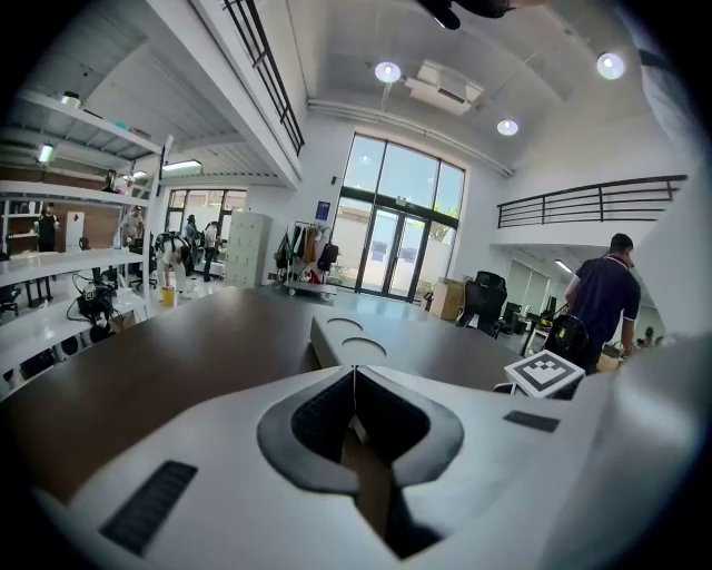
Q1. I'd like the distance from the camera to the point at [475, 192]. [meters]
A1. 4.067 m

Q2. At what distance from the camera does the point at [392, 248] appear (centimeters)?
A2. 453.3 cm

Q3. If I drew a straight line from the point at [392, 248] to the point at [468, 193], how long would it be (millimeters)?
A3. 2947 mm

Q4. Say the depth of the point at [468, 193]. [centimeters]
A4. 406.6 cm

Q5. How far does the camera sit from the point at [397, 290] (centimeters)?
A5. 477.1 cm

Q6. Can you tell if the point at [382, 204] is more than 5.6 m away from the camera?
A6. no

